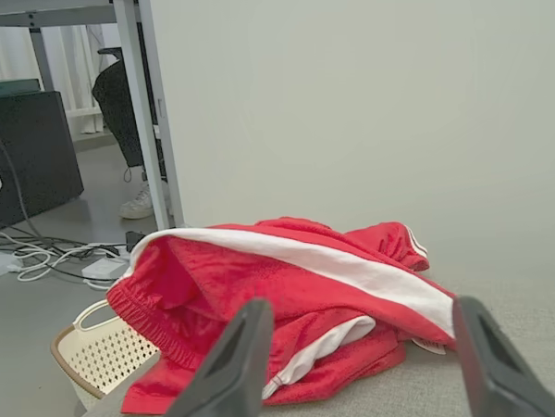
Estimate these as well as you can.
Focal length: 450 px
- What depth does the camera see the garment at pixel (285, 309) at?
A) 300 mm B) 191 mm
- A)
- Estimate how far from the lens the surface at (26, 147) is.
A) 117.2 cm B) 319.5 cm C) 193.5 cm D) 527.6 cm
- C)
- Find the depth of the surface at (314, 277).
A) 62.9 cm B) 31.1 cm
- B)
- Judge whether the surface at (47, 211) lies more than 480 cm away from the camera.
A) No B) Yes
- A)
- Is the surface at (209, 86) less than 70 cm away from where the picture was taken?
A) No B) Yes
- A)
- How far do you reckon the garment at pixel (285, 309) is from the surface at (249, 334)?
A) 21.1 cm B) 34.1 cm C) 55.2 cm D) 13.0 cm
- A)
